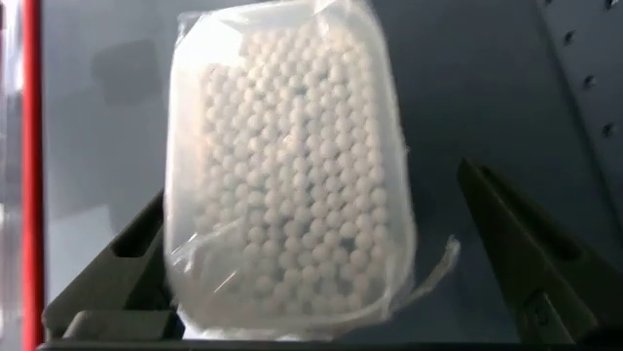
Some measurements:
**Say the depth of point x=423, y=58.
A: 77 centimetres
B: 37 centimetres
C: 8 centimetres
D: 18 centimetres**
D

**Could you estimate how far point x=407, y=58 is from the camera?
A: 9 centimetres
B: 34 centimetres
C: 18 centimetres**
C

**Of the two, point x=21, y=186 and point x=63, y=303, which one is farther back?
A: point x=21, y=186
B: point x=63, y=303**
A

**From where this photo was taken, how far away is point x=300, y=293?
A: 8 centimetres
B: 15 centimetres**
A

